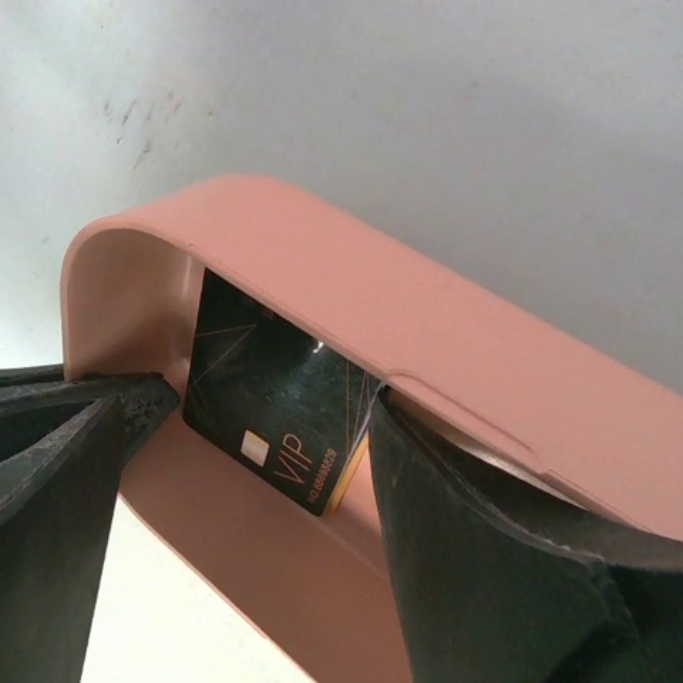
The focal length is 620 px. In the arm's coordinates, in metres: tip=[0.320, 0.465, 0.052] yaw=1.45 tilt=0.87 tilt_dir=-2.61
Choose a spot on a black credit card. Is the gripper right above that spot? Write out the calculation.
Black credit card: at (278, 404)
Going straight down, the gripper lands at: (279, 394)
Gap right in the image ≈ -0.002 m
Gap up in the image ≈ -0.004 m
Image right, in the arm's axes = (cos(yaw), sin(yaw)) = (cos(1.45), sin(1.45)) = (0.121, 0.993)
Image up, in the arm's axes = (-sin(yaw), cos(yaw)) = (-0.993, 0.121)
Move = gap right × image right + gap up × image up = -0.002 × (0.121, 0.993) + (-0.004) × (-0.993, 0.121) = (0.004, -0.002) m
New position = tip + move = (0.320, 0.465) + (0.004, -0.002) = (0.324, 0.463) m
Distance to move = √(0.004² + (-0.002)²) = 0.004 m
Lined up (within 0.02 m)? 0.004 < 0.02, so yes
